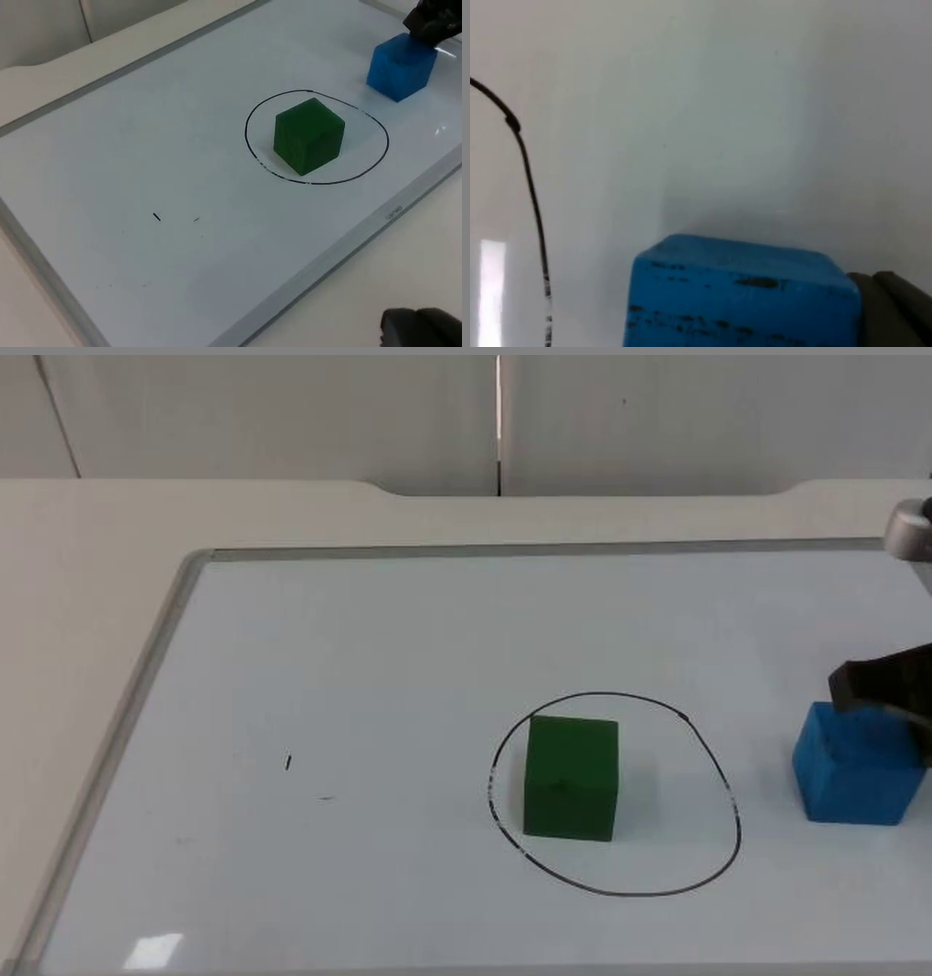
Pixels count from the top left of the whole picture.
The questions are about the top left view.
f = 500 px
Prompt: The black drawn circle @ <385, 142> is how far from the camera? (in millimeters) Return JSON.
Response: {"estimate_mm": 551}

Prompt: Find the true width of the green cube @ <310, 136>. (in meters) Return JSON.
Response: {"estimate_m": 0.075}

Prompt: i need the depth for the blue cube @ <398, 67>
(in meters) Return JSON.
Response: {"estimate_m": 0.577}

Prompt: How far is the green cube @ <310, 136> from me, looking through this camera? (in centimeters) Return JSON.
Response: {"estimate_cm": 49.0}

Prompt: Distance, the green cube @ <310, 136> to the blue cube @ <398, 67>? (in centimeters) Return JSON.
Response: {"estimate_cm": 17.1}

